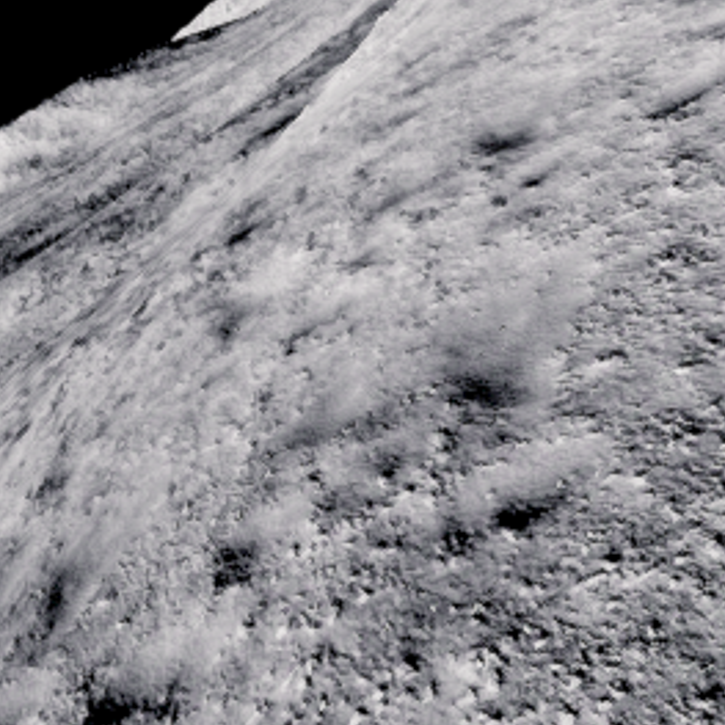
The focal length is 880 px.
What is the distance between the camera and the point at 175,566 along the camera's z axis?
253 inches

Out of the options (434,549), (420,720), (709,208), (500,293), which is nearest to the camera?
(420,720)

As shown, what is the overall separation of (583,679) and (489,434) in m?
1.89

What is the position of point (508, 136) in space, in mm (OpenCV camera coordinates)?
(1534, -2372, 8886)

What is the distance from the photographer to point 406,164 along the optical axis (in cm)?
1064

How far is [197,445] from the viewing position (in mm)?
8200

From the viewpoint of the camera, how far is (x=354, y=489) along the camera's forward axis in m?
5.54

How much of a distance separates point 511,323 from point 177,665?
9.57 feet

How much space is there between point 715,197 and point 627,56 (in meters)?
3.52

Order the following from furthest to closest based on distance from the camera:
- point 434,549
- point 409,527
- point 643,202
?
point 643,202
point 409,527
point 434,549

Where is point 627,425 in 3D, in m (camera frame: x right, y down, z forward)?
(1.30, 0.29, 4.26)

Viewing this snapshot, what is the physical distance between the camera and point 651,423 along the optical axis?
163 inches

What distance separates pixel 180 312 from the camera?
14.1 metres

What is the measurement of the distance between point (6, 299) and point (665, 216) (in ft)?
213

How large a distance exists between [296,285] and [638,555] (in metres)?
7.25

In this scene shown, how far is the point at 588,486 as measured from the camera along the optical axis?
13.5 ft

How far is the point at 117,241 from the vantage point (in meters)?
56.1

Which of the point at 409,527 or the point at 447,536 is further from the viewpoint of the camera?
the point at 409,527

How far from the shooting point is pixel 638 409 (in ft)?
14.1

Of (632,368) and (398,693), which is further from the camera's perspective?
(632,368)

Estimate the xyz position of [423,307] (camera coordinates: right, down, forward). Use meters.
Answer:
(0.51, -0.48, 7.15)

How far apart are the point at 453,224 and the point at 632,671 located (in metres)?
5.50

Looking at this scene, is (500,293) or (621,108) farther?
(621,108)
